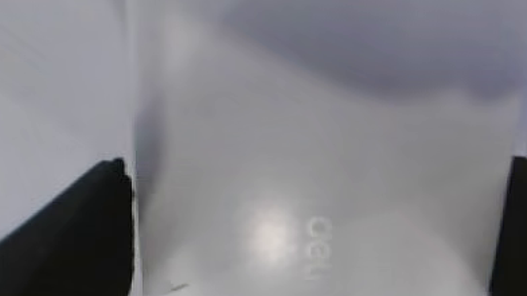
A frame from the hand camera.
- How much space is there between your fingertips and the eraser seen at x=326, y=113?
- About 2.3 cm from the eraser seen at x=326, y=113.
